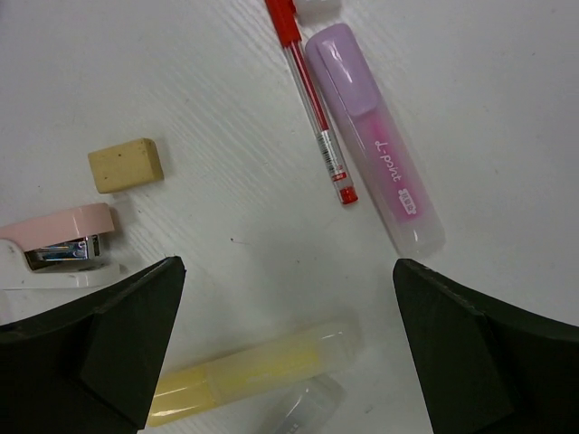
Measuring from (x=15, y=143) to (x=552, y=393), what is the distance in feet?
0.82

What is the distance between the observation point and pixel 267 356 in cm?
18.6

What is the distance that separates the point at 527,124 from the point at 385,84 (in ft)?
0.23

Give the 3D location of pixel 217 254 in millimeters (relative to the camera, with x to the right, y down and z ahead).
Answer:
(-37, 21, 192)

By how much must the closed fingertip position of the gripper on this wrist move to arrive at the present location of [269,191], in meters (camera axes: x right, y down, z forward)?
(-0.009, -0.033, 0.037)

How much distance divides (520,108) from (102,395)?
204 millimetres

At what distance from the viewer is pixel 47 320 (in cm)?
8.2

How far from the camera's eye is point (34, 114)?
19.6 cm

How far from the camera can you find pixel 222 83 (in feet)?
0.60

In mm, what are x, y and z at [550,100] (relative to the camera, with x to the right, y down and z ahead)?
(127, -55, 169)

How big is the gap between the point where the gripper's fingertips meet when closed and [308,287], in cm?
4.5

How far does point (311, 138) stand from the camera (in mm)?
182

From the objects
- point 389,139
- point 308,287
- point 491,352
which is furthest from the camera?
point 308,287

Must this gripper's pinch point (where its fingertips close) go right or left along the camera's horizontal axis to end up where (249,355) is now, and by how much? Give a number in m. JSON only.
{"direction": "left", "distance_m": 0.020}

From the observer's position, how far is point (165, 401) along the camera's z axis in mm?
186

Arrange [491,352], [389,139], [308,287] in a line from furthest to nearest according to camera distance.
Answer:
[308,287]
[389,139]
[491,352]

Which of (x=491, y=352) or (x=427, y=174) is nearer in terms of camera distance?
(x=491, y=352)

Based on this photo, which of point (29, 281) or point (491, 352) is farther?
point (29, 281)

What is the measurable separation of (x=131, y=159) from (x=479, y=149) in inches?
6.85

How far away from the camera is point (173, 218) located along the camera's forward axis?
19.3 centimetres

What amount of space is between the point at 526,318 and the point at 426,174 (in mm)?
107

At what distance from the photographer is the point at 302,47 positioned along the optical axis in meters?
0.18

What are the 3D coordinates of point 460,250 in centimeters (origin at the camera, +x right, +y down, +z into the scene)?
(8.8, 1.8, 17.9)

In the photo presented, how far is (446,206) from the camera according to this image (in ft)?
0.58

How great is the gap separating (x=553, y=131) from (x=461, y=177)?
48mm

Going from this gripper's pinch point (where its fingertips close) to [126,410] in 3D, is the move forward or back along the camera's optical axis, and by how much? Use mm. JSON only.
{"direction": "back", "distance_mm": 49}
